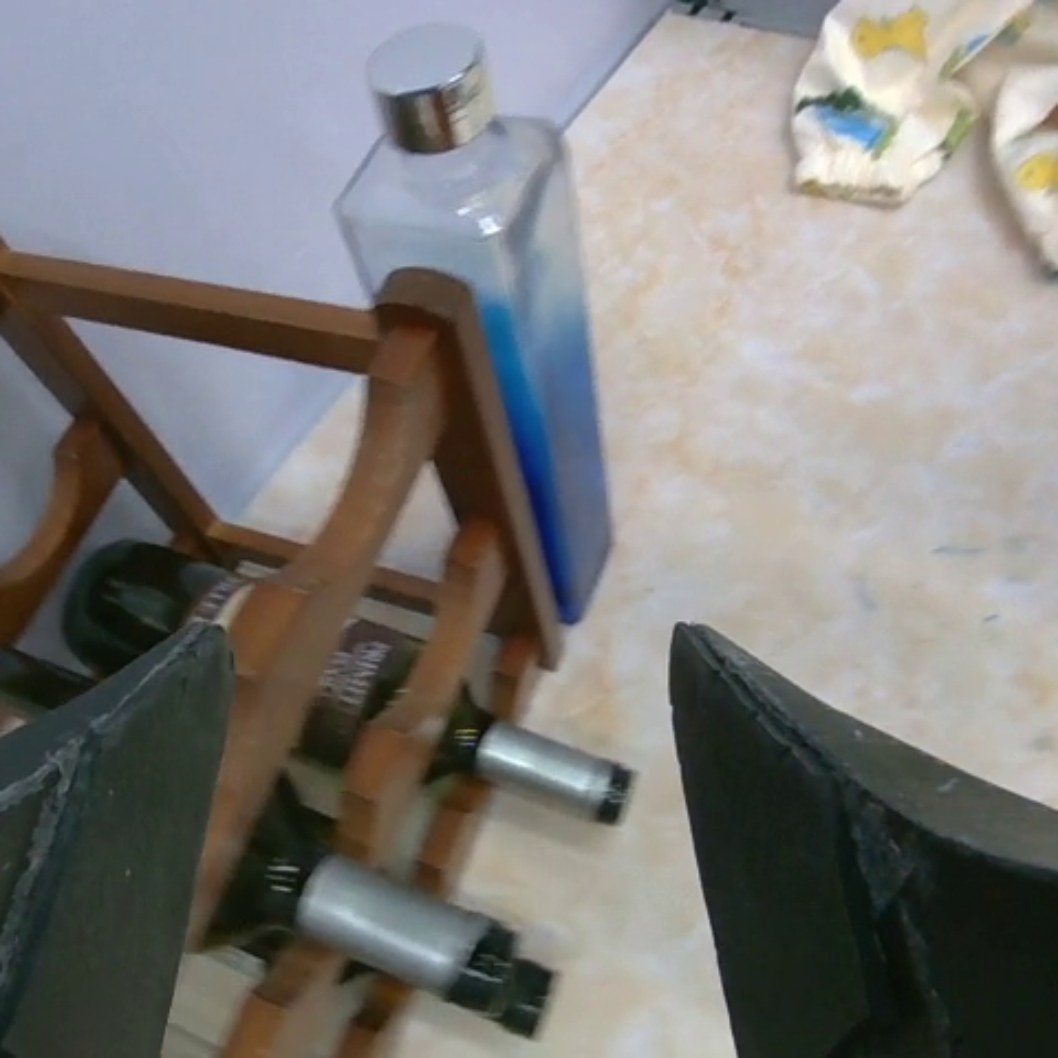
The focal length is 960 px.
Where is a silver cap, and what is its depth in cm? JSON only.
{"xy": [428, 78], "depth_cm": 26.7}
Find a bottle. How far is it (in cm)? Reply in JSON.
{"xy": [455, 203], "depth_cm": 28.5}
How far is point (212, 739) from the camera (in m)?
0.14
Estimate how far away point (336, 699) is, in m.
0.37
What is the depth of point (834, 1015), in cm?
8.8
